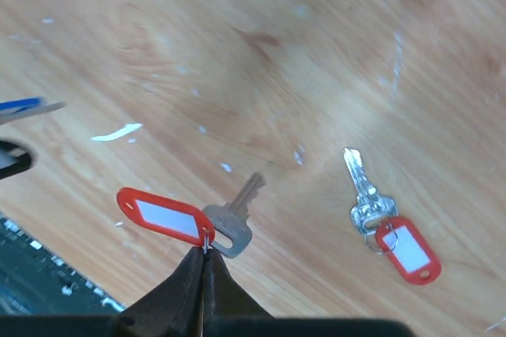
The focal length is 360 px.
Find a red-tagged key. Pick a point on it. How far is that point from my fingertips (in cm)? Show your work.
Where the fingertips would meet: pixel (204, 256), depth ≈ 14.9 cm
Red-tagged key: pixel (399, 239), depth ≈ 20.3 cm
Ahead = object depth − fingertip depth = 20.3 − 14.9 = 5.4 cm
Right of the fingertips ≈ 11.0 cm
Down from the fingertips ≈ -0.3 cm
Straight-line distance = √(ahead² + right² + down²) = √(5.4² + 11.0² + (-0.3)²) = 12.3 cm
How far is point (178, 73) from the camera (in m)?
0.198
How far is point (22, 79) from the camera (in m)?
0.219
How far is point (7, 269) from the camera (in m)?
0.280
